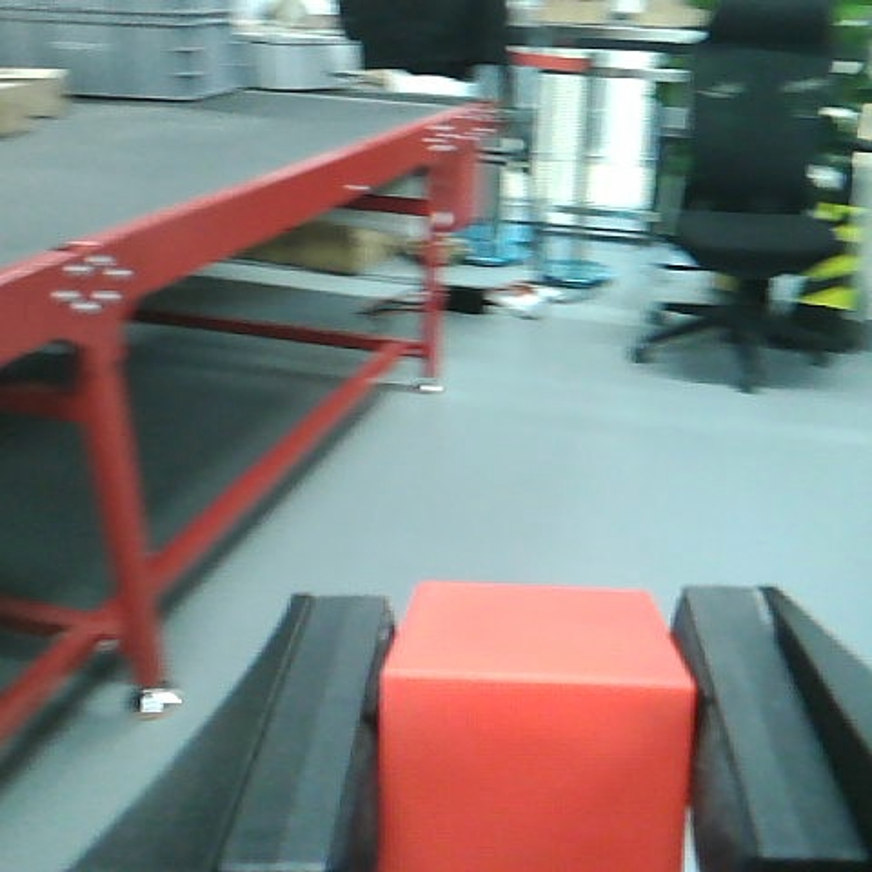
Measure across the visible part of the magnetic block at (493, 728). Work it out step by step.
Physical size ≈ 3.2 cm
Edges: (382, 727), (690, 730)
Apparent size = √((690 - 382)² + (730 - 727)²) = 308 px
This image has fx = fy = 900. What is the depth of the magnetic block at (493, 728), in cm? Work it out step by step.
Depth = focal length × physical size / apparent size = 900 × 3.2 / 308 = 9.4 cm
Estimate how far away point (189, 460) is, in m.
2.209
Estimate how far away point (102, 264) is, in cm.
118.9
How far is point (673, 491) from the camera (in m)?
2.143
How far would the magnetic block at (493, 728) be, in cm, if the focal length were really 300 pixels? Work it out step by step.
Depth = focal length × physical size / apparent size = 300 × 3.2 / 308 = 3.1 cm
